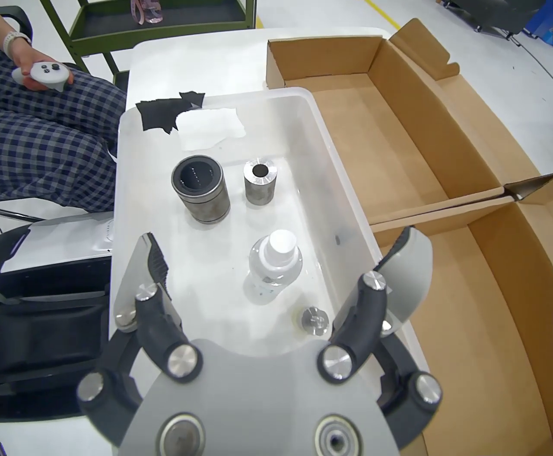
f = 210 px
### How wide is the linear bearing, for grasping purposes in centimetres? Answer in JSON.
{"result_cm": 4.8}

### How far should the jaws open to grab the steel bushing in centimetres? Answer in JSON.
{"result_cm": 3.5}

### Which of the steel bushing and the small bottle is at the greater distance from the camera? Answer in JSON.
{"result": "steel bushing"}

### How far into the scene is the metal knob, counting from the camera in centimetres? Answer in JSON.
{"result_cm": 20.5}

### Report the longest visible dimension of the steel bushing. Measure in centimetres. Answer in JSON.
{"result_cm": 5.6}

